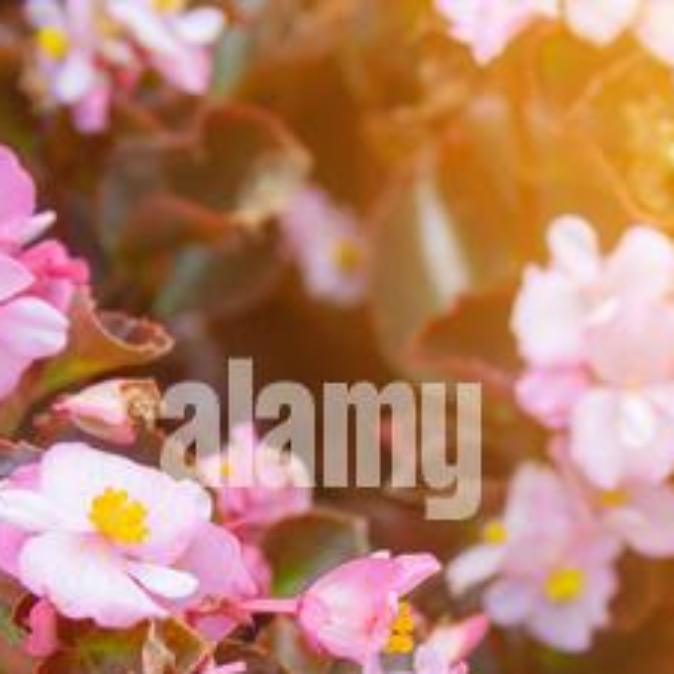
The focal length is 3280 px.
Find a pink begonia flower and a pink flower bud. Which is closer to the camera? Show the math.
Pink begonia flower: pixel (619, 351), depth: about 46.8 cm
Pink flower bud: pixel (363, 607), depth: about 39.6 cm
Depths: 39.6 < 46.8
Closer to the camera: pink flower bud
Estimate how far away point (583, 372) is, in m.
0.475
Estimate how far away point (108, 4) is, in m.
0.497
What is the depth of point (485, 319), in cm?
50.3
